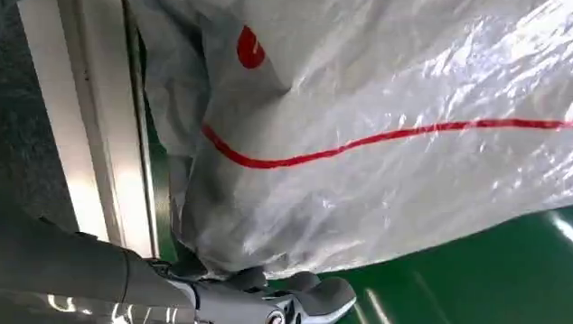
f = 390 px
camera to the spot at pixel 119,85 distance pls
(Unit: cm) around 18.2 centimeters
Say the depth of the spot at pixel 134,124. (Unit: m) around 0.200 meters
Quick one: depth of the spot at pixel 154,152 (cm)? around 21.8 centimeters
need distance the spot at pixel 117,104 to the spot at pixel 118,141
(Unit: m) around 0.023 meters
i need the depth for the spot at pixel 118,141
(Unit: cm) around 20.2 centimeters
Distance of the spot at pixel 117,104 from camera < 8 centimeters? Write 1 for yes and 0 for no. 0
